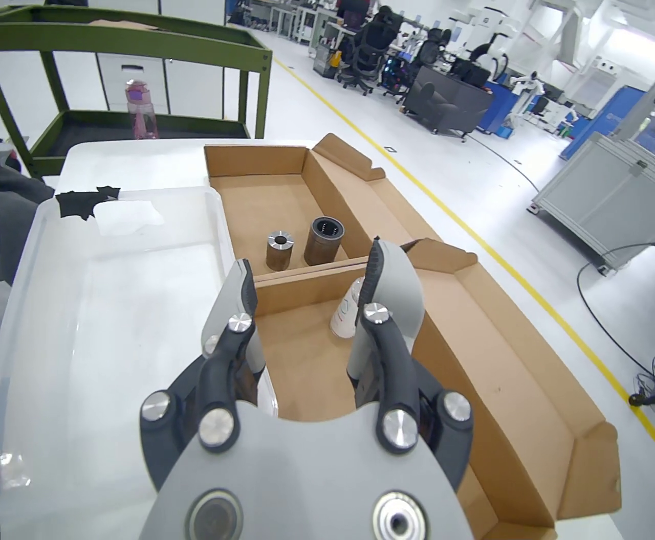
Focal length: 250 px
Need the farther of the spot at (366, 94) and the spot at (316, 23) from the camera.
The spot at (316, 23)
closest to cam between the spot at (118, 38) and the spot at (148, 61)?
The spot at (118, 38)
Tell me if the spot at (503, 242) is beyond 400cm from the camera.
Nope
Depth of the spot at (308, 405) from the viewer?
~27cm
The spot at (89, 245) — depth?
~32cm
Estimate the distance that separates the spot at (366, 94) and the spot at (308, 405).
~455cm
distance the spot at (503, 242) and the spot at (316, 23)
~535cm
